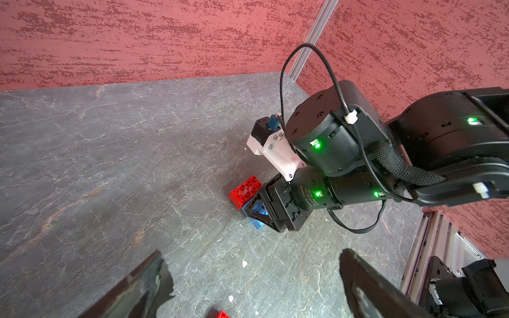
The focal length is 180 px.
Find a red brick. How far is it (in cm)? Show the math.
Position in the image: (245, 191)
Opposite edges: (233, 203), (257, 178)
Span in the image = √((257 − 233)² + (203 − 178)²) = 35 px
True span ≈ 6.5 cm
Distance = focal length × true span / span in the image = 180 × 6.5 / 35 = 33.4 cm
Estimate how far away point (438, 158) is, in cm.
14.3
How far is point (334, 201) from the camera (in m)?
0.211
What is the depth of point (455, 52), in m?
0.480
